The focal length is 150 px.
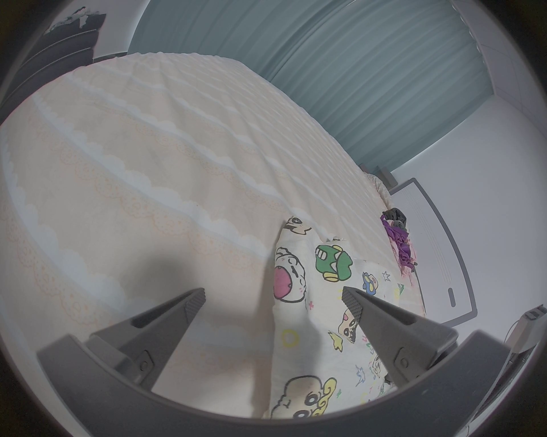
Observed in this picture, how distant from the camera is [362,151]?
4.511 feet

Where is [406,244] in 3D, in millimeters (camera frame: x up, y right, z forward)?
(-132, 689, 596)

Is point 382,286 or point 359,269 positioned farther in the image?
point 382,286

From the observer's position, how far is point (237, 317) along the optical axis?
0.301 feet

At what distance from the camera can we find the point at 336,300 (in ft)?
0.396

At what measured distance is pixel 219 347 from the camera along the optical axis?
73mm

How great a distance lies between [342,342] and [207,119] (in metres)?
0.305

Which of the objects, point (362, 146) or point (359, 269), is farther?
point (362, 146)

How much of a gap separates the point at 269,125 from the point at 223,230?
0.298m

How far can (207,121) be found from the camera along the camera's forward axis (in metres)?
0.177

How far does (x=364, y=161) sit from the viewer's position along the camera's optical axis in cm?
154.0

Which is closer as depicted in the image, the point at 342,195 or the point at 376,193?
the point at 342,195

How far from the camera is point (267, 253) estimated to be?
13.7 centimetres

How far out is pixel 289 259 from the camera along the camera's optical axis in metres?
0.115

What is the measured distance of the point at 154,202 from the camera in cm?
9.2

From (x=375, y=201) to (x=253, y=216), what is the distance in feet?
3.121

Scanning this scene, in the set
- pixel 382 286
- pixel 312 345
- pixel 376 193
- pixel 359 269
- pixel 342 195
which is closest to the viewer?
pixel 312 345

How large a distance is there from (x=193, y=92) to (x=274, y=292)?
32.9 cm

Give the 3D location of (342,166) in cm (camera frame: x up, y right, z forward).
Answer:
(24.5, 32.6, 63.1)

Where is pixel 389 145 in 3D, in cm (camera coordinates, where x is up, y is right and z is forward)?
(83.7, 132.7, 130.3)

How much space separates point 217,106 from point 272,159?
142 mm

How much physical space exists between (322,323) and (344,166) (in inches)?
28.38

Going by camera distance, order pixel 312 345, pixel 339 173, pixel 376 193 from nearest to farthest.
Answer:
pixel 312 345 → pixel 339 173 → pixel 376 193
